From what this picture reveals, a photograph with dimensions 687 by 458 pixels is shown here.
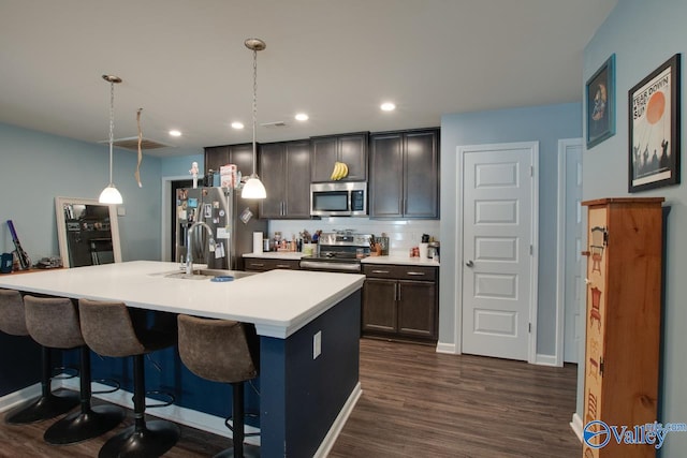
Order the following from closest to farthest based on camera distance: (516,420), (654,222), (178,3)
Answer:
(654,222)
(178,3)
(516,420)

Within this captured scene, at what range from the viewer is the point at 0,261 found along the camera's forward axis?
3475mm

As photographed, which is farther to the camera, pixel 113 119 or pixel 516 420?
pixel 113 119

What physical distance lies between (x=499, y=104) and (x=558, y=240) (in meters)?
1.38

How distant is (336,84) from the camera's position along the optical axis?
2.64m

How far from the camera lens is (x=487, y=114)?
321cm

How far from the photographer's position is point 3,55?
219 centimetres

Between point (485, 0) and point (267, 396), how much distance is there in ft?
7.22

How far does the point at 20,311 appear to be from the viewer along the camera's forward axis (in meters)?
2.02

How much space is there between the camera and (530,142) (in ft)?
10.1

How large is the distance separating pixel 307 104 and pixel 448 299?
7.86 feet

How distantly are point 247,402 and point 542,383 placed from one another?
7.82 ft

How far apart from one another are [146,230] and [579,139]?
596cm

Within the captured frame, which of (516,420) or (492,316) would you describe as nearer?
(516,420)

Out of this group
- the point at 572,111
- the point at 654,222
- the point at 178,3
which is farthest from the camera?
the point at 572,111

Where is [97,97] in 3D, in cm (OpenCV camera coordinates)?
(-221, -118, 291)

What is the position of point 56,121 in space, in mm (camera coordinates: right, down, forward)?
(-3201, -1197, 3613)

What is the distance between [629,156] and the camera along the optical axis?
154 cm

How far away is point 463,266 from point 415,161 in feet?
4.35

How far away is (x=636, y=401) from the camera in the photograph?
4.46ft

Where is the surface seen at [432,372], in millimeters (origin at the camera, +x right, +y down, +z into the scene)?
(794, 1289, 2904)

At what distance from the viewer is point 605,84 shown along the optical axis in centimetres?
178
